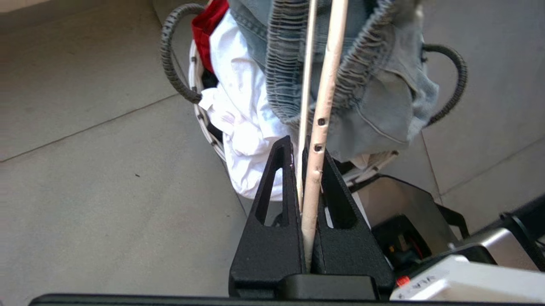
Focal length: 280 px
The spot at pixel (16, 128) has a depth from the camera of 62.7 cm.
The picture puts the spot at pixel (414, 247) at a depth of 64.8 cm.
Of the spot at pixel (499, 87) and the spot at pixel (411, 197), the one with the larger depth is the spot at pixel (499, 87).
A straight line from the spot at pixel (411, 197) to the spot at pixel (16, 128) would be 89.8 cm long.
